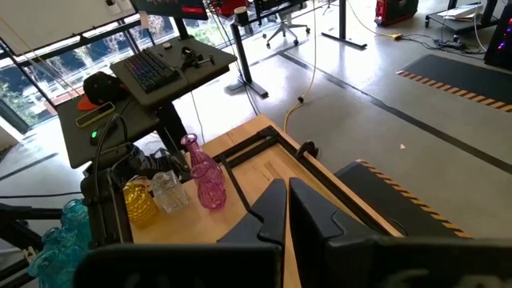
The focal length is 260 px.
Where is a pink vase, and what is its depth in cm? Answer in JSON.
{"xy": [206, 173], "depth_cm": 50.5}
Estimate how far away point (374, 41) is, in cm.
318.4
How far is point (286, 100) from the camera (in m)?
2.633
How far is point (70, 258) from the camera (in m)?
0.439
